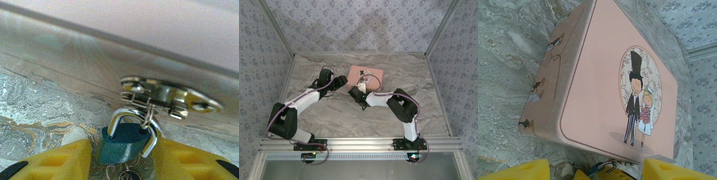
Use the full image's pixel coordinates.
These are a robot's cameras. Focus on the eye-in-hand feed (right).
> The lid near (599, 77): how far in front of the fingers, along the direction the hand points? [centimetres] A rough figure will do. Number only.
10
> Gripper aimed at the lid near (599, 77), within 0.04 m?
Yes.
